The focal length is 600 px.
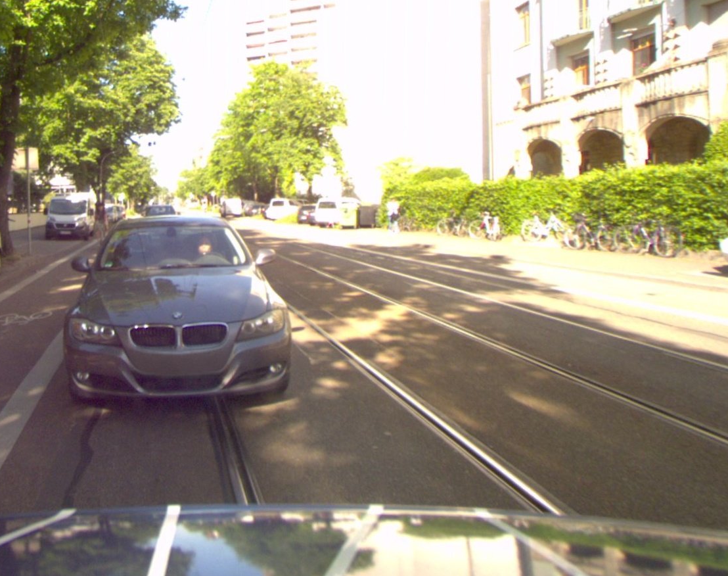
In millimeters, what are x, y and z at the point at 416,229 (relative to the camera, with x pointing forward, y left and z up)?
(28618, -1969, 2677)

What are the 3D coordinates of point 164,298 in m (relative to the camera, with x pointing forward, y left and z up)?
(4.61, 1.58, -0.10)

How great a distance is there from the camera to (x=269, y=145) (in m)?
46.5

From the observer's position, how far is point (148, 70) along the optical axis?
37.1 metres

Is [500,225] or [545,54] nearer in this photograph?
[500,225]

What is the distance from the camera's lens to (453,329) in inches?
333

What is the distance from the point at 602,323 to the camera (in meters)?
9.41

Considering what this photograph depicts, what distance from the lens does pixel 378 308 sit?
9767 millimetres

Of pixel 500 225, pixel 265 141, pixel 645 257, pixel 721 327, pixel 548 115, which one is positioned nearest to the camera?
pixel 721 327

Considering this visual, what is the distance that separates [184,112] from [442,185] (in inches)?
922

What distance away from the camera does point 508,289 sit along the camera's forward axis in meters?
12.1

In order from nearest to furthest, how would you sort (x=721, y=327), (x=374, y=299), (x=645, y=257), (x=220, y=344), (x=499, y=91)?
(x=220, y=344) < (x=721, y=327) < (x=374, y=299) < (x=645, y=257) < (x=499, y=91)

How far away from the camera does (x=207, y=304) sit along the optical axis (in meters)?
4.63

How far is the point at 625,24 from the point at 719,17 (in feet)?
11.7

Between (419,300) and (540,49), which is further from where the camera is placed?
(540,49)

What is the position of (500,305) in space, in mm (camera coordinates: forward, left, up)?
(10421, -1881, -204)

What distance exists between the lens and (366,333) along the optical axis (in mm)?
7865

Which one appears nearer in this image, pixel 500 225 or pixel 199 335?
pixel 199 335

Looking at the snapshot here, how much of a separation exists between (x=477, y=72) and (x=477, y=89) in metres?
1.07

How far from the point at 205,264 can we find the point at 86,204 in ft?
80.8

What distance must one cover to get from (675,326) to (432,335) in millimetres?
3191

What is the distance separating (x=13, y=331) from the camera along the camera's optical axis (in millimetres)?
7337

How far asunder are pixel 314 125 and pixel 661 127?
1057 inches
